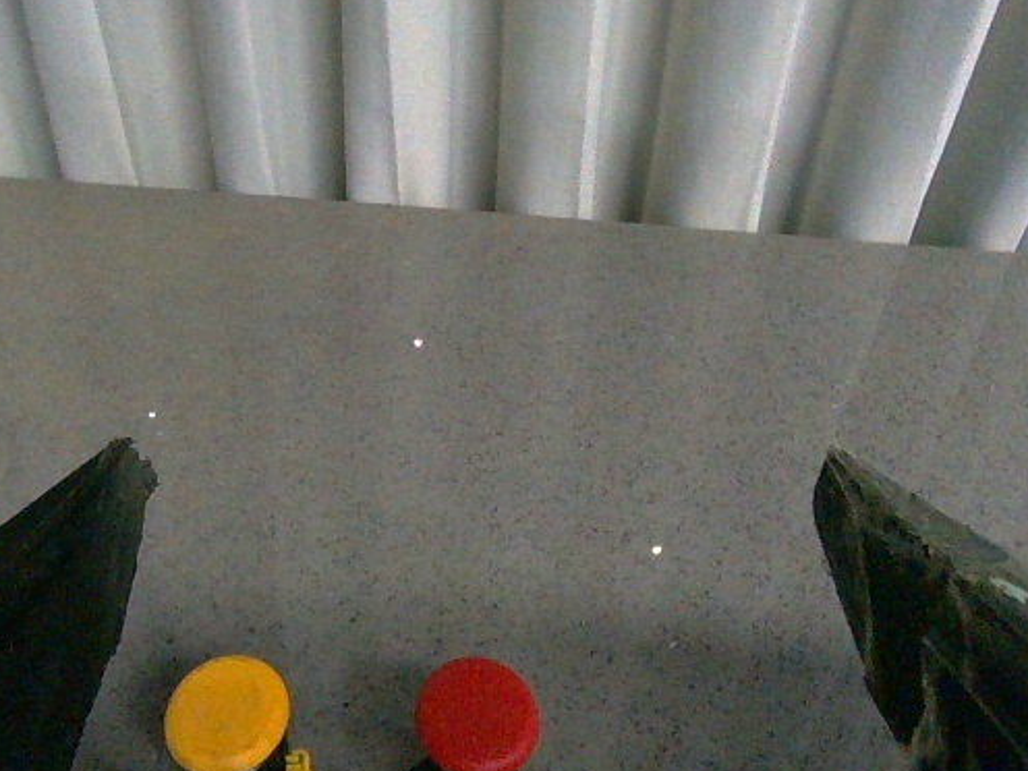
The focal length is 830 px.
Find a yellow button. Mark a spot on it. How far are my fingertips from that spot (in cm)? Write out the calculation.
Where the fingertips would meet: pixel (469, 472), depth ~ 10.2 cm
Yellow button: pixel (226, 716), depth ~ 24.9 cm
Forward = object depth - fingertip depth = 24.9 - 10.2 = 14.7 cm
Right of the fingertips ~ -6.0 cm
Down from the fingertips ~ 10.5 cm
Total distance = sqrt(forward**2 + right**2 + down**2) = sqrt(14.7**2 + (-6.0)**2 + 10.5**2) = 19.0 cm
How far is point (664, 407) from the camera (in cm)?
47.8
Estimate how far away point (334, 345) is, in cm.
53.7
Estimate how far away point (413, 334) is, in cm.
54.5
